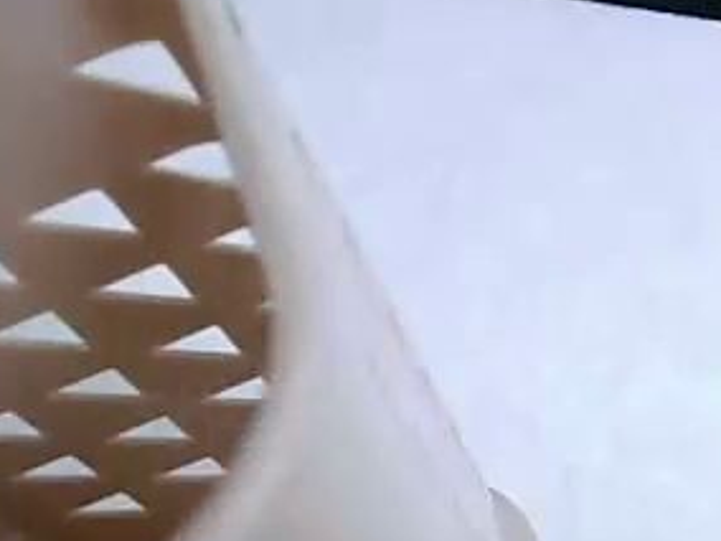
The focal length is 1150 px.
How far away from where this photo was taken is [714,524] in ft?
0.843

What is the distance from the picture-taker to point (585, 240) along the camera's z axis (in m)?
0.303

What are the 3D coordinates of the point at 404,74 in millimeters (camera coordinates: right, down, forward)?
(13, -56, 338)

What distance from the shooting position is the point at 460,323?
0.290 m

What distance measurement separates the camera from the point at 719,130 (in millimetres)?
321

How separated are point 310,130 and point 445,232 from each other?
0.051 meters

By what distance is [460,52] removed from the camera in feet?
1.123

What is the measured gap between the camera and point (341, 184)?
317 millimetres

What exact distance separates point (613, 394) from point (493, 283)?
0.142 ft

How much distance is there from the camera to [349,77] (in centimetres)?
33.8

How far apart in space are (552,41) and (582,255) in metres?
0.075

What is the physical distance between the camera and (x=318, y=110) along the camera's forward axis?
0.332m

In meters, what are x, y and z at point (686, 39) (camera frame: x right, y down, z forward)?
(0.095, -0.067, 0.339)

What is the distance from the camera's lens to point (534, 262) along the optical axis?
0.300m

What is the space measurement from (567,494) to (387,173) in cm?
10.5

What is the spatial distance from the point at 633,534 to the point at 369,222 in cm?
10.8

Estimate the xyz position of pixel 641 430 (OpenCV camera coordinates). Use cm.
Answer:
(6.7, 3.8, 27.0)
